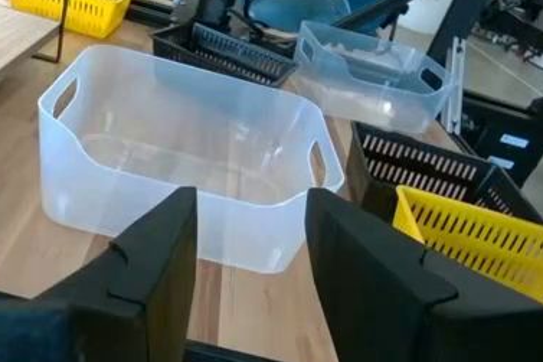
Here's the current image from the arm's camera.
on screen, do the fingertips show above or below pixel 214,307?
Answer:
above
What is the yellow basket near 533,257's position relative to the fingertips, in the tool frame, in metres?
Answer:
0.233 m right, 0.159 m down, 0.206 m forward
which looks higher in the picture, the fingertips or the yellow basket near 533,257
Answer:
the fingertips
